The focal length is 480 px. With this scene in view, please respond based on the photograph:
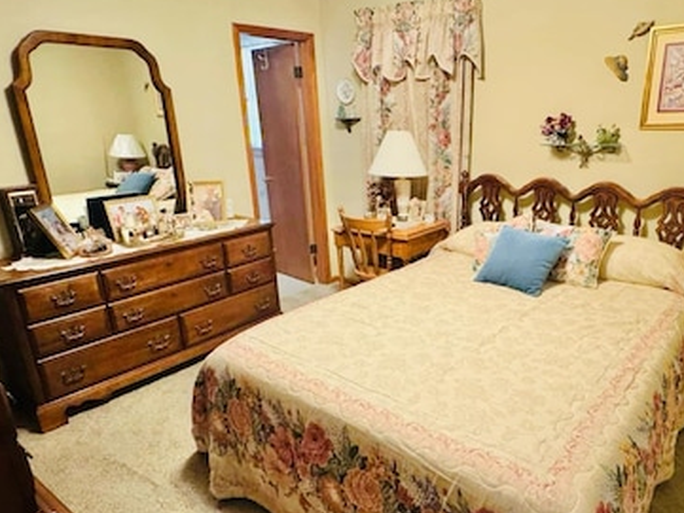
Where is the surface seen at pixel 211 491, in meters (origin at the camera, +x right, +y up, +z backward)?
(-0.50, -0.95, -2.00)

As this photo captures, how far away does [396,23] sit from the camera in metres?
3.42

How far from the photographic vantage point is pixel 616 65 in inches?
98.4

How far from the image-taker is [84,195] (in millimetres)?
3083

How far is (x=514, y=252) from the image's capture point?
7.88 ft

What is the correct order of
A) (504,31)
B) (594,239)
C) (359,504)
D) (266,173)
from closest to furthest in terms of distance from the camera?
(359,504) < (594,239) < (504,31) < (266,173)

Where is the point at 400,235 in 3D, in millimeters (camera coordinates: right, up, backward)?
(431, 136, -3234)

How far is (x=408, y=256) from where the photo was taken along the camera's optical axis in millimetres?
3268

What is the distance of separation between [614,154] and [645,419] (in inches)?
71.4

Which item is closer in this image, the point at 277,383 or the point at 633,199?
the point at 277,383

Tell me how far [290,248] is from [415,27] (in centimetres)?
227

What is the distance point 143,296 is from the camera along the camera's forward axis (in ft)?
9.42

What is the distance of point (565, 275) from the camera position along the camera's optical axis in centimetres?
237

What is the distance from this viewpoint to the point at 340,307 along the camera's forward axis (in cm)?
222

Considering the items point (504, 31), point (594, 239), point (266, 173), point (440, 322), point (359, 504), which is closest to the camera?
point (359, 504)

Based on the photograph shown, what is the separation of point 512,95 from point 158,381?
2.80 meters

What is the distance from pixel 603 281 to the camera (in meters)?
2.35

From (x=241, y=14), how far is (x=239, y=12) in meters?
0.02

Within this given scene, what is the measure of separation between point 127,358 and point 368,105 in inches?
94.7

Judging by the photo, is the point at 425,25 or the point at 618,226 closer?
the point at 618,226

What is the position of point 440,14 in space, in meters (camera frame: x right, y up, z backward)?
(0.68, 1.60, -3.16)

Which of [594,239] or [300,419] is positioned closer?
[300,419]

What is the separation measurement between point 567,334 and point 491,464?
0.86 metres
